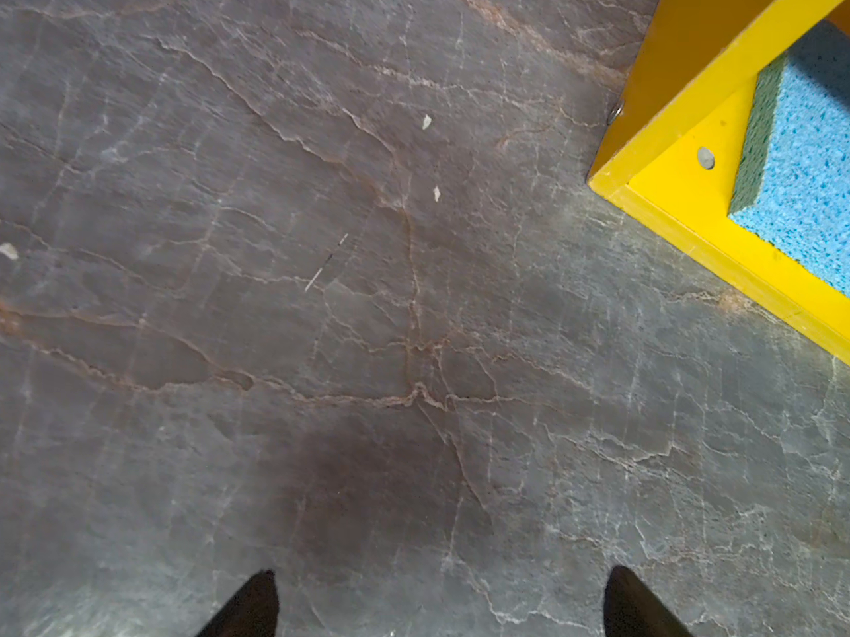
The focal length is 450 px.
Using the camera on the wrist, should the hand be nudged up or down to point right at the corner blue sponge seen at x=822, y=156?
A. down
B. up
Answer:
B.
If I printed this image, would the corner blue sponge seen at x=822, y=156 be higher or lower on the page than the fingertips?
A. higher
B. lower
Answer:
A.
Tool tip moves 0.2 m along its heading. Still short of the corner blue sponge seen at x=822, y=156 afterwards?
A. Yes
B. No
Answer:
B.
